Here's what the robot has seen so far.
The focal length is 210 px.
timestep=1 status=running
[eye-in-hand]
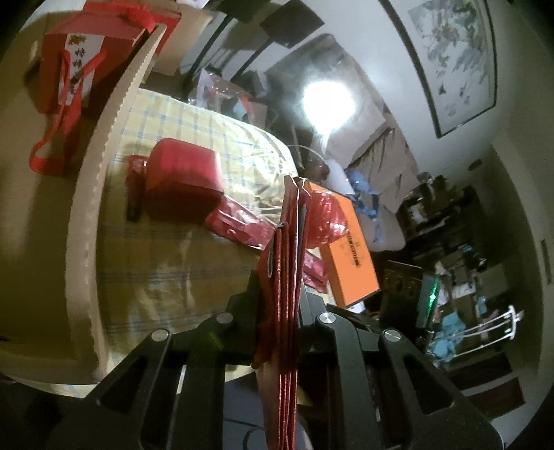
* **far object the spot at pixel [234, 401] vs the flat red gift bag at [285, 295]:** spot at pixel [234, 401]
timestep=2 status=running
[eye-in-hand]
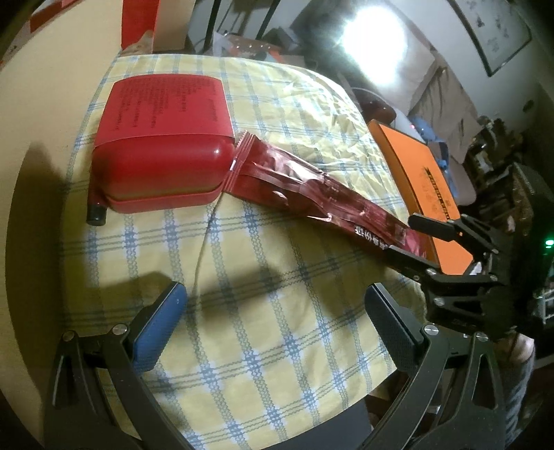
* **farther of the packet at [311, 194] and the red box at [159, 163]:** packet
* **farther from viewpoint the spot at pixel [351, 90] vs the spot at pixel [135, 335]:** spot at pixel [351, 90]
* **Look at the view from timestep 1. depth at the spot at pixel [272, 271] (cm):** 9.0
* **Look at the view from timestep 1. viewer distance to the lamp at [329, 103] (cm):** 65.0
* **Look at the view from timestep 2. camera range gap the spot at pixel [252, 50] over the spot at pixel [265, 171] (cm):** 34.7
